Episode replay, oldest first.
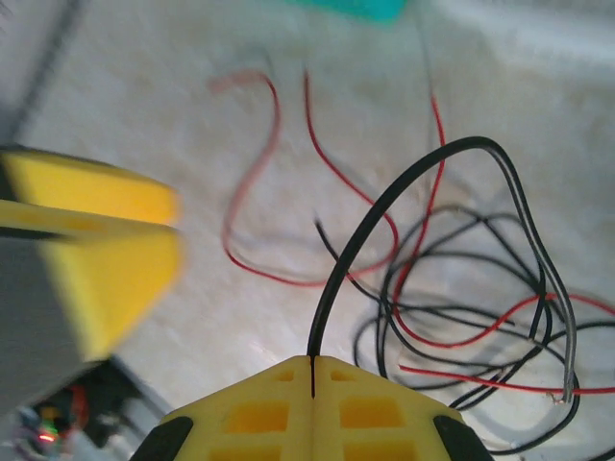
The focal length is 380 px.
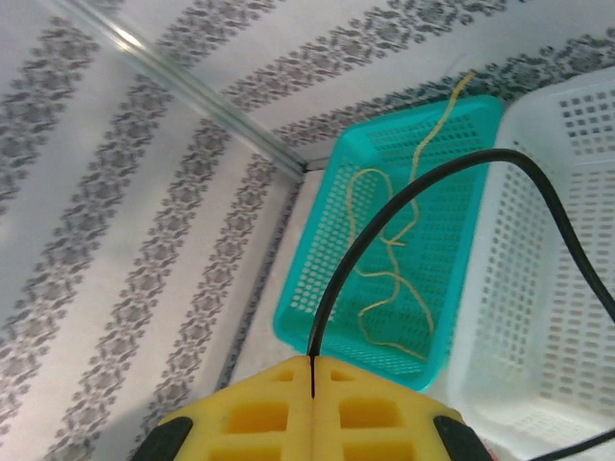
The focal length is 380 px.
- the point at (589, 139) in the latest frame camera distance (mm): 405
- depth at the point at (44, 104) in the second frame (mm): 573
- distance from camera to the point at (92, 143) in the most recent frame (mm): 619
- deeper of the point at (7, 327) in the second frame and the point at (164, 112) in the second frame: point at (164, 112) in the second frame
